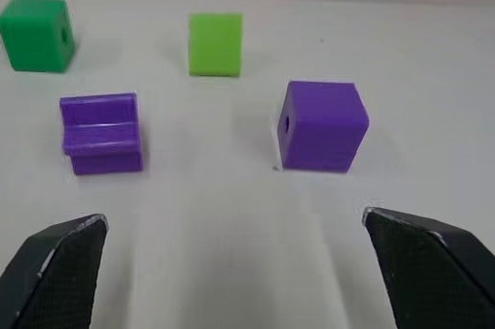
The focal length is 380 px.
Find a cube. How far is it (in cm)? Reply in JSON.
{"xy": [322, 123], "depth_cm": 14.5}
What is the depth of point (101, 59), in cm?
22.1
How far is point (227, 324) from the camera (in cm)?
11.9
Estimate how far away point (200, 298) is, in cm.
12.5
